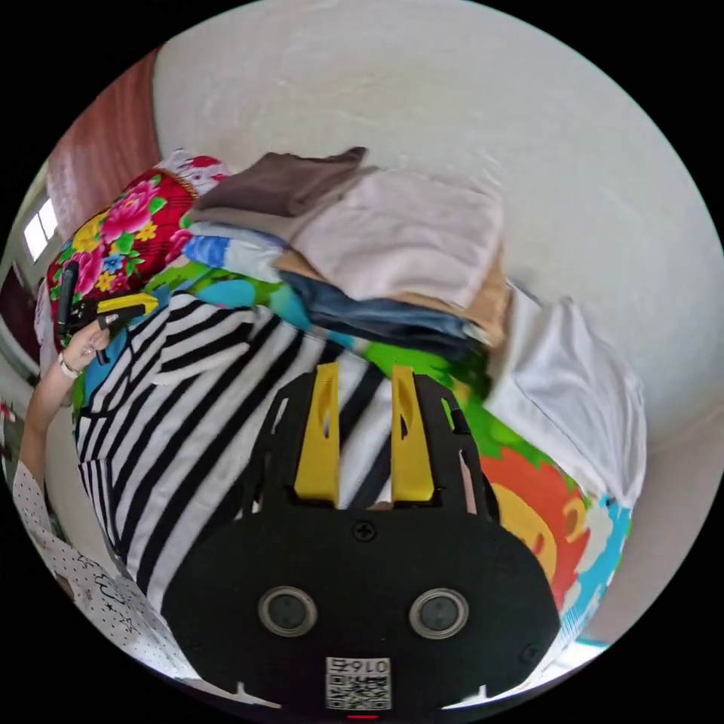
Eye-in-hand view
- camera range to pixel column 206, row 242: 445 millimeters
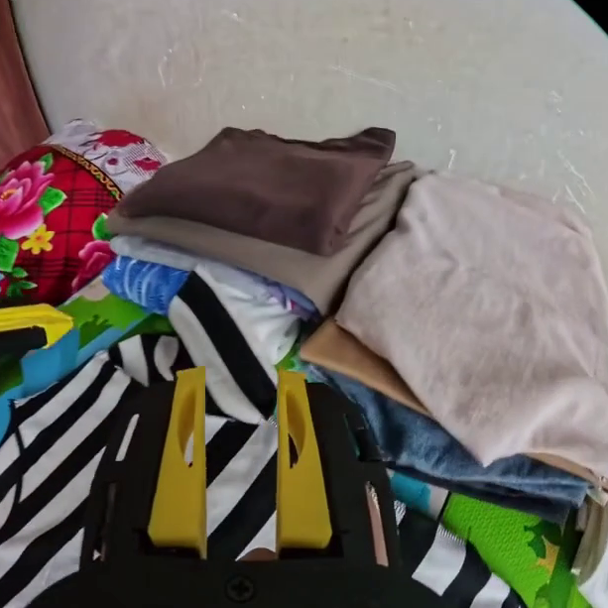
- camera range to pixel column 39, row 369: 369 millimeters
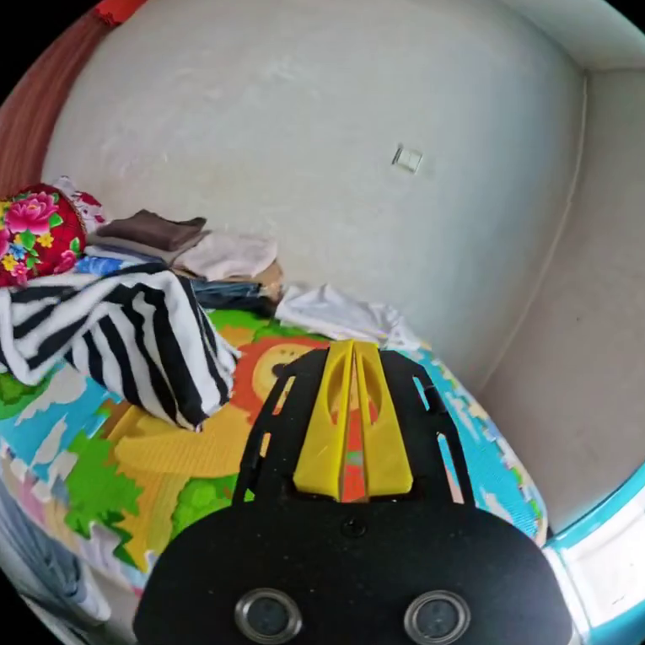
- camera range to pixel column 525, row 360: 1344 millimeters
